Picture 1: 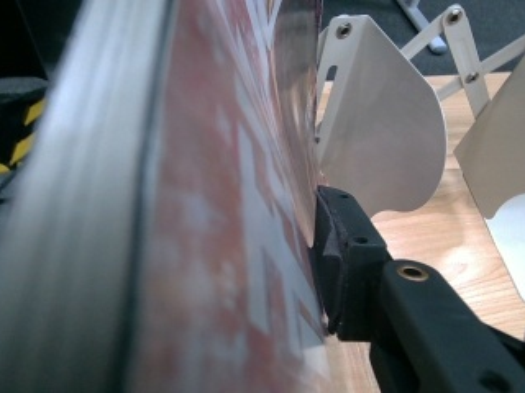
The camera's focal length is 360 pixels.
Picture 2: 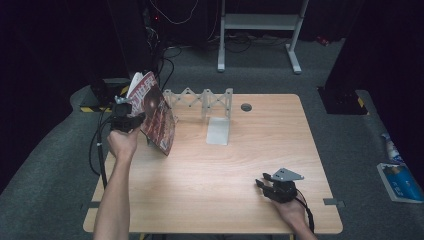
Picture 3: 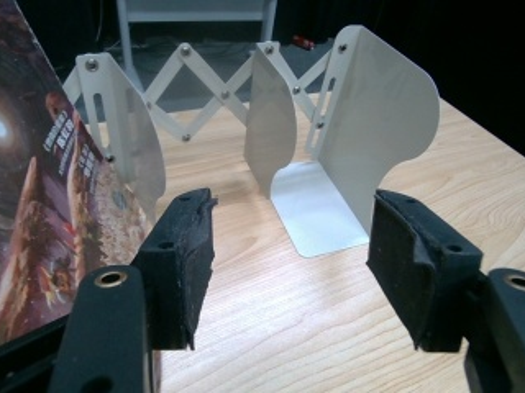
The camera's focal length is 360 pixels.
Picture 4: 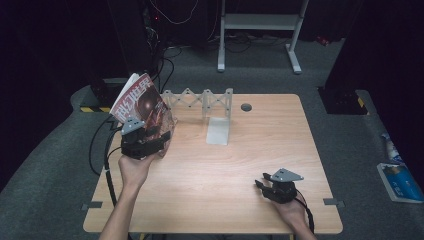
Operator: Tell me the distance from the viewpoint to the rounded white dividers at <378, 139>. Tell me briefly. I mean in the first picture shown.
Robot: About 217 mm.
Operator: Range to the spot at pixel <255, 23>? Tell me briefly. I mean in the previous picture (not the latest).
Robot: 2192 mm or so.
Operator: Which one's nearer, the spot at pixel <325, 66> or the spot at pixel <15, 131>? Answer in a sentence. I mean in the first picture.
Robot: Pretty sure it's the spot at pixel <325, 66>.
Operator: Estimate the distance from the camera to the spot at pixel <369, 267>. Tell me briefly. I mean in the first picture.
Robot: Approximately 85 mm.
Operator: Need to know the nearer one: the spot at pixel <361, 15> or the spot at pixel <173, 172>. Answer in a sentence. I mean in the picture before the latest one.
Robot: The spot at pixel <173, 172> sits closer.
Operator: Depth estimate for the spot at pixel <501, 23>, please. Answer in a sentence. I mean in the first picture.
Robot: The spot at pixel <501, 23> sits about 1785 mm away.
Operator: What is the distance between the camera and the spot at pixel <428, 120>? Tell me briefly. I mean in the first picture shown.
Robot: Maybe 170 mm.
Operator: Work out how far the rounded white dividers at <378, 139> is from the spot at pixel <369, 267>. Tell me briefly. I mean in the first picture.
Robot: Estimated: 149 mm.
